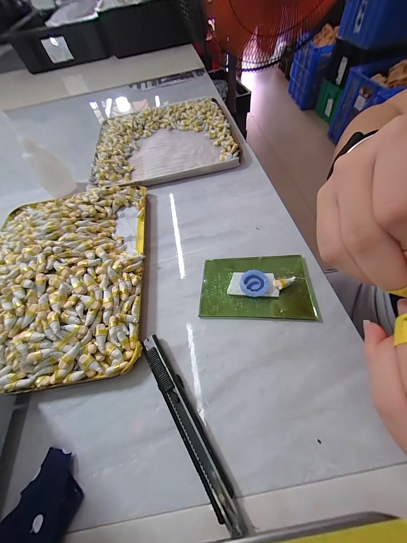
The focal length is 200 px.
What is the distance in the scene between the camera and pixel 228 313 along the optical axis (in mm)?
186

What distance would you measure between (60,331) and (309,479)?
213mm

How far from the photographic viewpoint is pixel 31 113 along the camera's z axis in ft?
1.43

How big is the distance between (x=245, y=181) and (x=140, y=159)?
183 millimetres

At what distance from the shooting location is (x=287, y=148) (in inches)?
59.06

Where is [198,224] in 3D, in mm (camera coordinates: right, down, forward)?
(-6, -61, 255)

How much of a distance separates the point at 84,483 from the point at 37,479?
33 millimetres

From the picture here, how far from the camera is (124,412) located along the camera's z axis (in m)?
0.16

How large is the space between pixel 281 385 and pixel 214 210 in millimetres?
208

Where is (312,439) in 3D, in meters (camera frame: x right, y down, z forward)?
(0.076, 0.116, 0.138)

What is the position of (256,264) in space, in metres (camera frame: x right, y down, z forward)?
(0.056, -0.007, 0.212)

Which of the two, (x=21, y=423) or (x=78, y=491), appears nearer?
(x=78, y=491)

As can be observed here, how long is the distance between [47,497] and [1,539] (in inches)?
1.02

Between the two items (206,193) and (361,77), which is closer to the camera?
(206,193)

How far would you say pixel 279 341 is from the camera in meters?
0.17

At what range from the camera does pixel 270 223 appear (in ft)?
0.79

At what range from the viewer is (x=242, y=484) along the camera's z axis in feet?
0.43

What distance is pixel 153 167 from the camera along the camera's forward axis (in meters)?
0.32

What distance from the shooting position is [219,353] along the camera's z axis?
0.17 metres

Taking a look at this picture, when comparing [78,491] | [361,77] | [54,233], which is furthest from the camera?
[361,77]

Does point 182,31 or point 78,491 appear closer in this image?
point 78,491

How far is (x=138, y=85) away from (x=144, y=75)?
0.23 meters

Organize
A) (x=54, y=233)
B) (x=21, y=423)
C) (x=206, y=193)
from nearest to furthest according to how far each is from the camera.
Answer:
(x=21, y=423) → (x=54, y=233) → (x=206, y=193)
